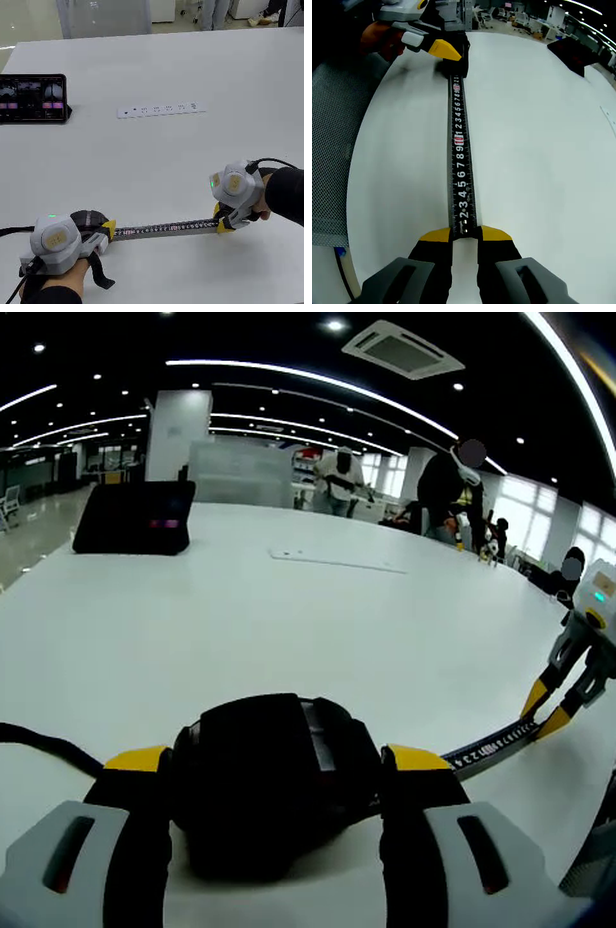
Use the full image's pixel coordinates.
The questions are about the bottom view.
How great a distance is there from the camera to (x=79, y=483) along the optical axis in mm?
3612

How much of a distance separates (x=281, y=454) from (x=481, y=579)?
0.961m

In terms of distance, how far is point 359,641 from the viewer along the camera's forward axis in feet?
0.986

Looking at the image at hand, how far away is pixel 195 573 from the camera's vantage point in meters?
0.372

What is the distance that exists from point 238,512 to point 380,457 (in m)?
6.802

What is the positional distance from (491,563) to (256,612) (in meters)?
1.530

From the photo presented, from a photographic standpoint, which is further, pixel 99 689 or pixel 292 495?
pixel 292 495

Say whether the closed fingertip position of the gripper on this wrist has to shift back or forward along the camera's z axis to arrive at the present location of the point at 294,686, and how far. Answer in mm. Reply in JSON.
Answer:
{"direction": "forward", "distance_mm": 107}

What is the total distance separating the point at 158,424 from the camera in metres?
3.308

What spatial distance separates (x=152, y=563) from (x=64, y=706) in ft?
0.974

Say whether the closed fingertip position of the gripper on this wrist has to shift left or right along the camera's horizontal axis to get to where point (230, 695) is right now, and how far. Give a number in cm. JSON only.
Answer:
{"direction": "left", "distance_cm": 5.3}

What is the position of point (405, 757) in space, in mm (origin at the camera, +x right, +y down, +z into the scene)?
(37, 50, 86)

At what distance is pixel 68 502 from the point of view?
3.213m

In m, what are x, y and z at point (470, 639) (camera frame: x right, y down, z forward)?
(0.255, 0.030, 0.370)

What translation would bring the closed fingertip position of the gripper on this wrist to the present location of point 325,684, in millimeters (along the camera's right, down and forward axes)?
(21, -5, 117)

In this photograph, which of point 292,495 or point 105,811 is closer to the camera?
point 105,811

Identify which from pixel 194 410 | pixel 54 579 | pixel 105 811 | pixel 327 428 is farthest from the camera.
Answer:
pixel 327 428

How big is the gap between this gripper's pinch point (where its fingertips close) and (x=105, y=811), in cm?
8.5

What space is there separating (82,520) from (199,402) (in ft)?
16.373

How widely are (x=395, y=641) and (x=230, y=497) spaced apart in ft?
3.305

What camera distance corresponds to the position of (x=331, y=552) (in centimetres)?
59.0

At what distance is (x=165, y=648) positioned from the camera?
0.221 metres

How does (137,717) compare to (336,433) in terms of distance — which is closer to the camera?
(137,717)

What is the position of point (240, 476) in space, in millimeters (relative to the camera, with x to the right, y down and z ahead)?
(-278, -618, 1027)

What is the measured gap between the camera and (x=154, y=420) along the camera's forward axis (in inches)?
127.22

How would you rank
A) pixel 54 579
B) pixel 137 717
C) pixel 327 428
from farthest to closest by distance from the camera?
1. pixel 327 428
2. pixel 54 579
3. pixel 137 717

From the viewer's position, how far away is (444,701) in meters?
0.239
